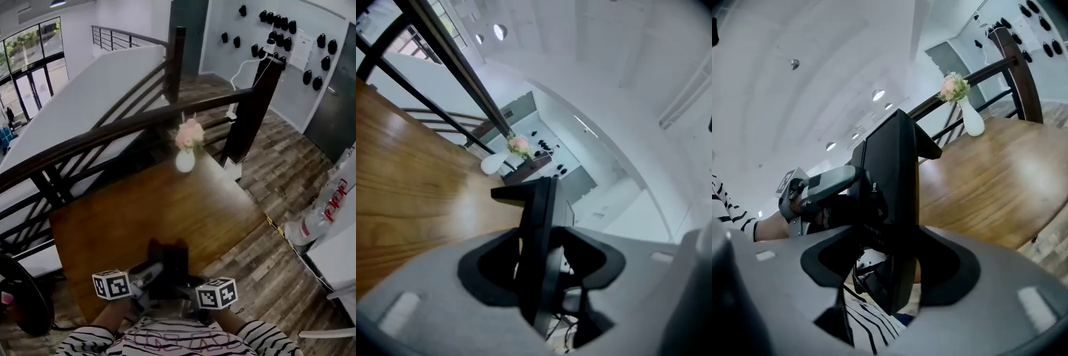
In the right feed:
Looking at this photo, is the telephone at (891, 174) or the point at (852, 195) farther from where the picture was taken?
the point at (852, 195)
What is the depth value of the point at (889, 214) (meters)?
0.099 meters
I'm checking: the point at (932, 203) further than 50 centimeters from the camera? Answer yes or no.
no
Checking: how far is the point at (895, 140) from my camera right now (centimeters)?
11.1 centimeters
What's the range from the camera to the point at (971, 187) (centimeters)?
29.8 centimeters
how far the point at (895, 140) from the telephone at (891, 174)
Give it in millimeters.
38 millimeters
